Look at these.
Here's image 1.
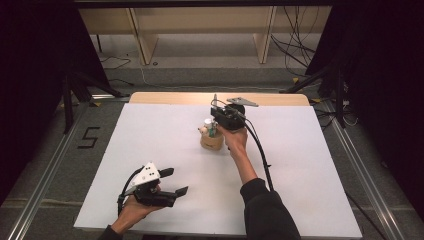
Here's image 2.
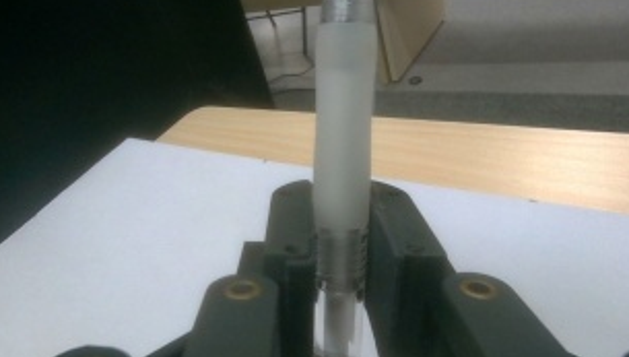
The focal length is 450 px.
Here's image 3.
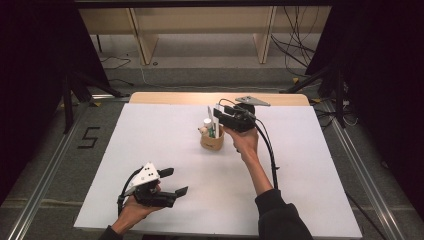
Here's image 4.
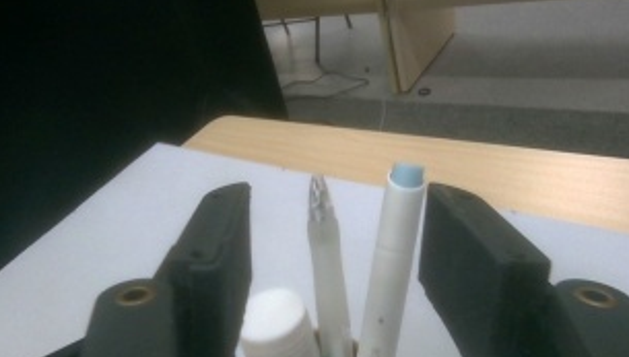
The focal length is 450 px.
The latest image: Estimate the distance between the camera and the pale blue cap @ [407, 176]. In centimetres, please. 13.3 centimetres.
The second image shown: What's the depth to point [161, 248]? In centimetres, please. 31.8 centimetres.
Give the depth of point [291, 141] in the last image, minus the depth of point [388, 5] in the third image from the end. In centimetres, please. -112.0 centimetres.
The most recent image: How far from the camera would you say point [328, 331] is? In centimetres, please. 15.9 centimetres.
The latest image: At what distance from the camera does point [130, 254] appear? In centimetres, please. 37.4 centimetres.
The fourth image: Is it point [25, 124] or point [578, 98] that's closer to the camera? Point [25, 124].
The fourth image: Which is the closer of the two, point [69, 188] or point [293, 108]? Point [69, 188].
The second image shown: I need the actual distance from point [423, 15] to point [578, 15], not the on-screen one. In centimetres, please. 60.5 centimetres.
